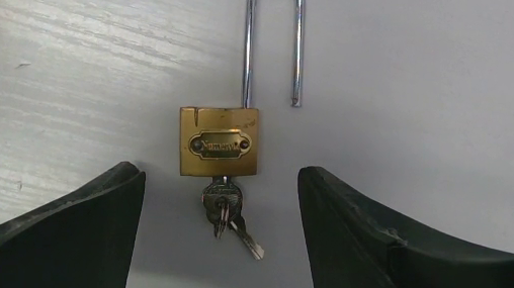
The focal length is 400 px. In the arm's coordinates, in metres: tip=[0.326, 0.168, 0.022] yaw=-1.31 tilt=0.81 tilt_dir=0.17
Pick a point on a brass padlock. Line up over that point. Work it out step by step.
Brass padlock: pixel (219, 137)
Where the gripper would land: (218, 171)
Offset right in the picture: about -0.001 m
Offset up in the picture: about 0.014 m
Picture right, in the arm's axes = (cos(yaw), sin(yaw)) = (cos(-1.31), sin(-1.31)) = (0.258, -0.966)
Picture up, in the arm's axes = (-sin(yaw), cos(yaw)) = (0.966, 0.258)
Move = offset right * picture right + offset up * picture up = -0.001 * (0.258, -0.966) + 0.014 * (0.966, 0.258) = (0.013, 0.005) m
Target = tip + move = (0.326, 0.168) + (0.013, 0.005) = (0.339, 0.173) m
Distance to move = sqrt(0.013^2 + 0.005^2) = 0.014 m
Lined up to begin with (within 0.02 m)? 0.014 < 0.02, so yes
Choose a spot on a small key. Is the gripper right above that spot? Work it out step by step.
Small key: pixel (239, 225)
Where the gripper would land: (218, 171)
Offset right in the picture: about 0.009 m
Offset up in the picture: about -0.023 m
Picture right, in the arm's axes = (cos(yaw), sin(yaw)) = (cos(-1.31), sin(-1.31)) = (0.258, -0.966)
Picture up, in the arm's axes = (-sin(yaw), cos(yaw)) = (0.966, 0.258)
Move = offset right * picture right + offset up * picture up = 0.009 * (0.258, -0.966) + (-0.023) * (0.966, 0.258) = (-0.020, -0.015) m
Target = tip + move = (0.326, 0.168) + (-0.020, -0.015) = (0.306, 0.153) m
Distance to move = sqrt((-0.020)^2 + (-0.015)^2) = 0.025 m
Lined up (within 0.02 m)? 0.025 >= 0.02, so no
